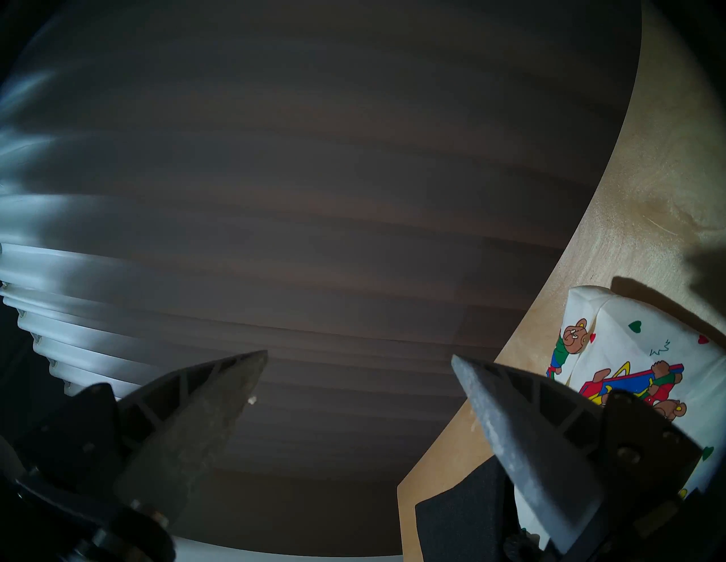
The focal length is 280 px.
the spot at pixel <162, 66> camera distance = 0.53 meters
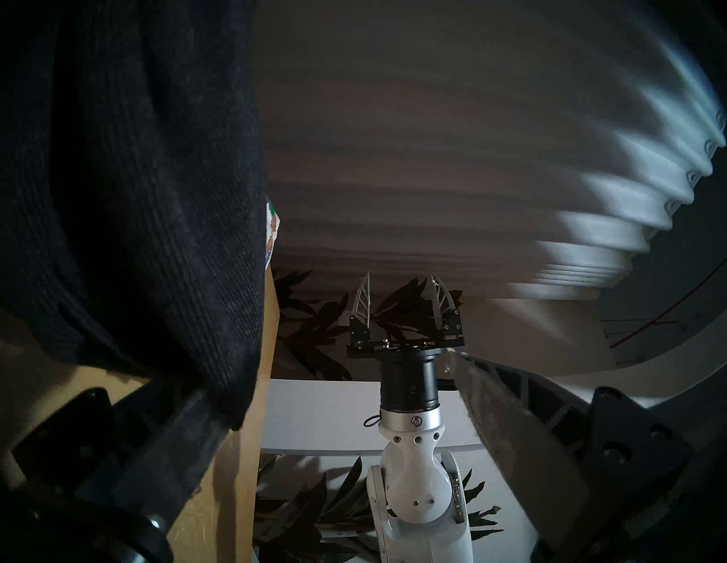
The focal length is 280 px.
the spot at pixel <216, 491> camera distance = 0.30 meters
